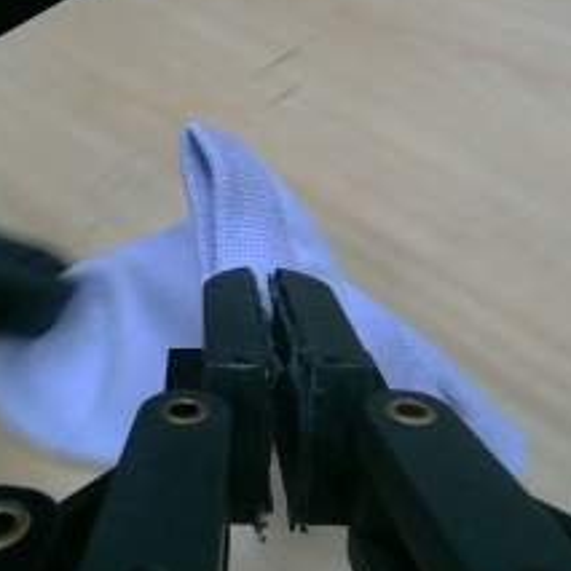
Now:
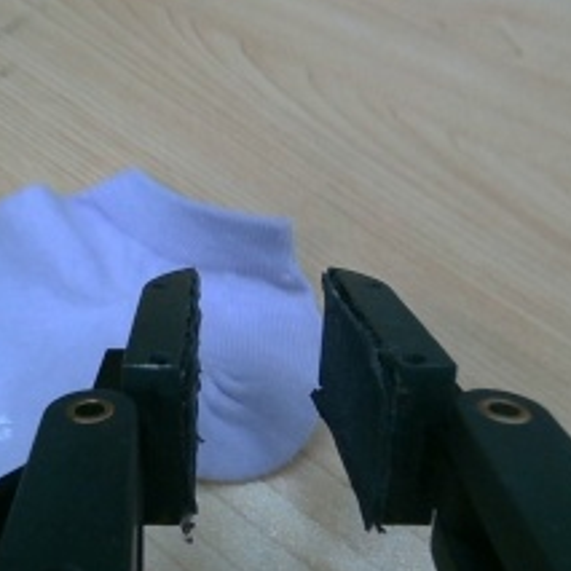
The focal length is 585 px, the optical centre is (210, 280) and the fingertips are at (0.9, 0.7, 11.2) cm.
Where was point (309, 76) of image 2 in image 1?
out of view
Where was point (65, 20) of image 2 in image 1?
[335, 52]
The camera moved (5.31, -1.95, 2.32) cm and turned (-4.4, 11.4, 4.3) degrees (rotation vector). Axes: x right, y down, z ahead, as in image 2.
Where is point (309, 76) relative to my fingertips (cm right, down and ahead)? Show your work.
In image 1: out of view, so can't triangulate
Depth by eye ≈ 20.3 cm
Right of the camera = (x − centre x) × depth / focal length = (309 − 210) × 20.3 / 585 = 3.4 cm
Down from the camera = (y − centre y) × depth / focal length = (76 − 280) × 20.3 / 585 = -7.1 cm
From the fingertips = (right, down, depth) − fingertips = (3.4, -7.1, 20.3) − (0.9, 0.7, 11.2) = (2.5, -7.8, 9.1) cm
Is that point where the fingertips would close? no
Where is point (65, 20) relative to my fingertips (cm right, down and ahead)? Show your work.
In image 1: (335, 52)
Lens distortion: small
Corrected for the turn = (335, 52) rotated by (4.4, -11.4, -4.3) degrees = (200, -1)
Shift in x = 200 − 65 = 135 px
Pixels from centre = 200 − 210 = -10 px
Depth = (focal length × move right − pixels from centre × move ahead) / shift = (585 × 5.31 − (-10) × 2.32) / 135 = (3106.35 − (-23.2)) / 135 = 3129.55 / 135 = 23.2 cm
Right of the camera = (x − centre x) × depth / focal length = (65 − 210) × 23.2 / 585 = -5.8 cm
Down from the camera = (y − centre y) × depth / focal length = (20 − 280) × 23.2 / 585 = -10.3 cm
From the fingertips = (right, down, depth) − fingertips = (-5.8, -10.3, 23.2) − (0.9, 0.7, 11.2) = (-6.7, -11.0, 12.0) cm
Is that point where the fingertips would close? no
